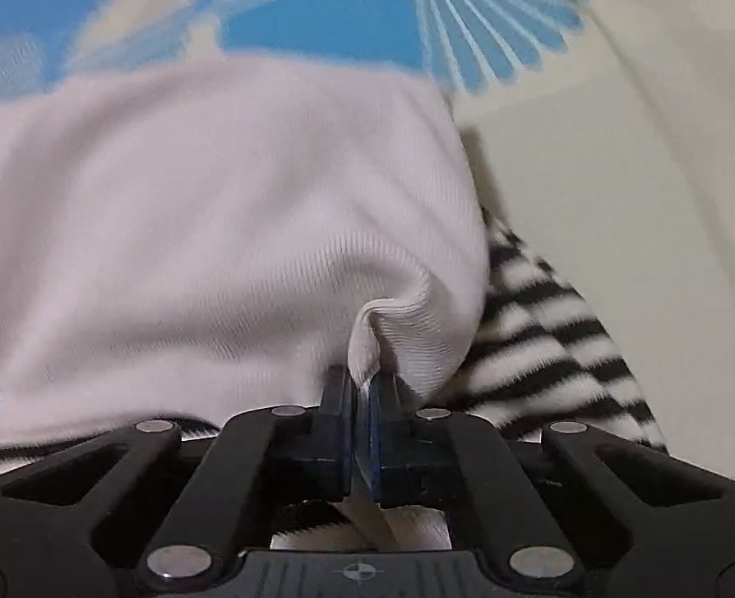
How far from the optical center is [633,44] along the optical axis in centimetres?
23.8

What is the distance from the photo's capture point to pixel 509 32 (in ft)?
0.88

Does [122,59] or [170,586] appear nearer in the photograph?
[170,586]

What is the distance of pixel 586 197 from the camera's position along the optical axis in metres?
0.22

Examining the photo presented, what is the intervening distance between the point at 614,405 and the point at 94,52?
437 mm

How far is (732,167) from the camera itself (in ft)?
0.66

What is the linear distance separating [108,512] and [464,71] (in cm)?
25.1

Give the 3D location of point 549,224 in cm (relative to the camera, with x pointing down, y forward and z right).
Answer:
(-2.7, 21.9, 6.7)

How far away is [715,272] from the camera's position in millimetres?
188

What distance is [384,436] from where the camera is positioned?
100mm

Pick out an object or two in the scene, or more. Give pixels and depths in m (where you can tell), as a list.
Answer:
- white garment (168, 222)
- striped cloth (542, 337): 0.169 m

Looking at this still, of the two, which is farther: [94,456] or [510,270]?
[510,270]

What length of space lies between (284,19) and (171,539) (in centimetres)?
34.1

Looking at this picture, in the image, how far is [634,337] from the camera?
0.19m

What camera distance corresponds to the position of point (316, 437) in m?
0.10

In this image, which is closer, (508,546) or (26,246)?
(508,546)

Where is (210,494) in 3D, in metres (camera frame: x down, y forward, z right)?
(0.025, 0.073, -0.019)

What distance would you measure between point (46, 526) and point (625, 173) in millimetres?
218
